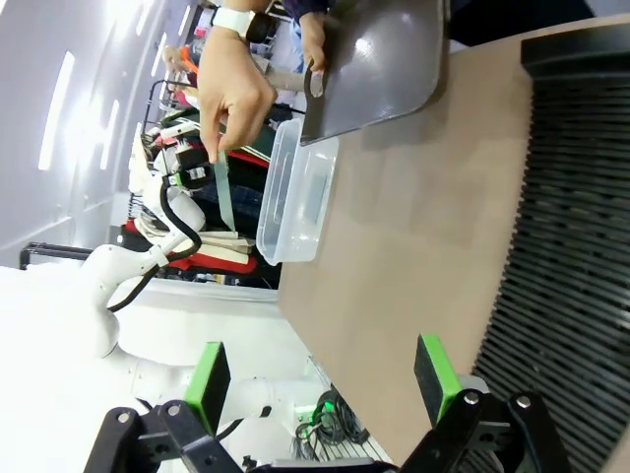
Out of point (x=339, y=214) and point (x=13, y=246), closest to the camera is point (x=339, y=214).
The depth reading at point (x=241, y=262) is 2.06 m.
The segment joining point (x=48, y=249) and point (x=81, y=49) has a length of 2.20 m.
